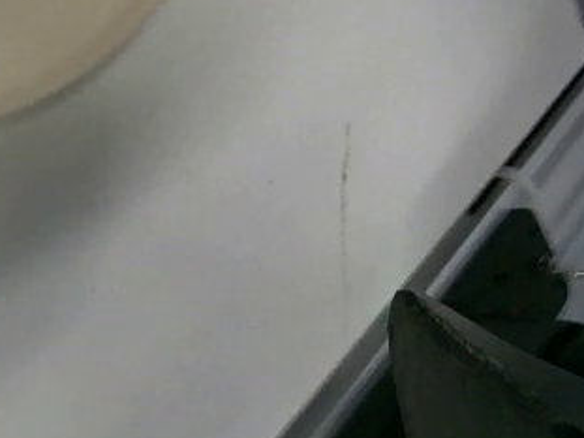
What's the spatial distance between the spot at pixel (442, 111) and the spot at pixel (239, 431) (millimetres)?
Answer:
201 millimetres
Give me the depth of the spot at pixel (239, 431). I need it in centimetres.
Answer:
31.8 centimetres
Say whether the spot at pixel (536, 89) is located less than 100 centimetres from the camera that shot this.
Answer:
yes
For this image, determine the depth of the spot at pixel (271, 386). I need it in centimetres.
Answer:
32.9 centimetres
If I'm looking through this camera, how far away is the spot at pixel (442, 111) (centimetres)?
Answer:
40.5 centimetres
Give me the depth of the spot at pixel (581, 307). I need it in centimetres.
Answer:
48.3 centimetres
